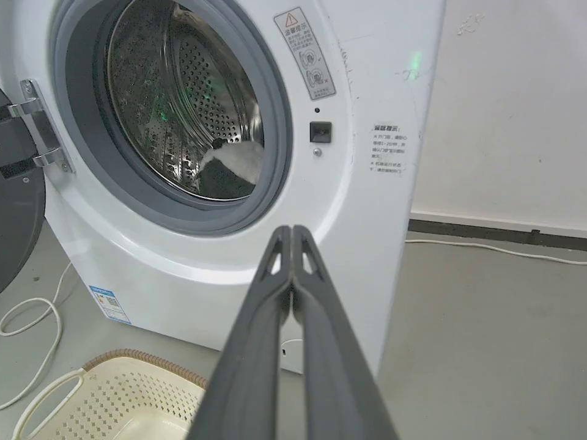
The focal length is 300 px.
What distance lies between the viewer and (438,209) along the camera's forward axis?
0.873m

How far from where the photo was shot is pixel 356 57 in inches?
9.76

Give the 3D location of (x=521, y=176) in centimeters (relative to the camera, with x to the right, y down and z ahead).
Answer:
(57.6, -11.1, 75.6)

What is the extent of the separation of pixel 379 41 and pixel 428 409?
582 millimetres

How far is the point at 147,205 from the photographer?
1.526ft

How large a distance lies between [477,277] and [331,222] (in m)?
0.613

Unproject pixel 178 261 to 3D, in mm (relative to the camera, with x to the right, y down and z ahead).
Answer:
(-197, 71, 503)

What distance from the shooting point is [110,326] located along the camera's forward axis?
70.0 cm

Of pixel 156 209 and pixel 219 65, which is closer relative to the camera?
pixel 156 209

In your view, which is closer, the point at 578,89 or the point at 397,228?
the point at 397,228

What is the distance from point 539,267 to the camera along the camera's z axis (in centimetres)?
77.4

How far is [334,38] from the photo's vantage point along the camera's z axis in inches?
9.93

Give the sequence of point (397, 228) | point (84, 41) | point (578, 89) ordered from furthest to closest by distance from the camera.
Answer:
1. point (578, 89)
2. point (84, 41)
3. point (397, 228)

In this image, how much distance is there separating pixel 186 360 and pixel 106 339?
21.6 cm

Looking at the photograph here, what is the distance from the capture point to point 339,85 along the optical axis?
28.0cm

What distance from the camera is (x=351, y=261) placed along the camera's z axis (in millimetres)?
367

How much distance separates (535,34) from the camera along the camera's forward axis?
1.970 feet

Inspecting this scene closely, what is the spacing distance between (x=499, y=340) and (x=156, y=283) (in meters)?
0.695

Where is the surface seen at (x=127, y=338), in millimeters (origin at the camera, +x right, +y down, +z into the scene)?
(-383, 273, 672)

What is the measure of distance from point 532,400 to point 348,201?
53.9 cm

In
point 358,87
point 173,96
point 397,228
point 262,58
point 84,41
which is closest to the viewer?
point 358,87

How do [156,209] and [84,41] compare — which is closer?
[84,41]

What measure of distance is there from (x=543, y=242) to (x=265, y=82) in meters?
0.905
